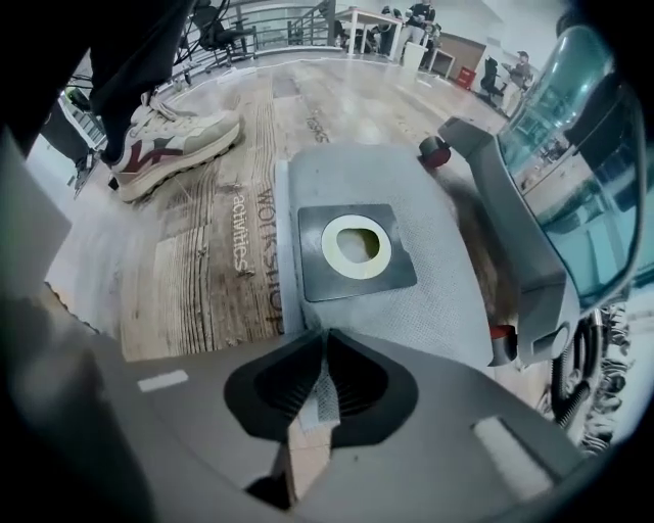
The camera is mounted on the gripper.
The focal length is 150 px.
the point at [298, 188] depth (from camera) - 16.6 cm.
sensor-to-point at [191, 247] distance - 15.1 cm.
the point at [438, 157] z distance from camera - 20.0 cm.
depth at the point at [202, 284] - 13.8 cm.
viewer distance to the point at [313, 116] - 25.2 cm.
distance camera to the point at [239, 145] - 21.5 cm.
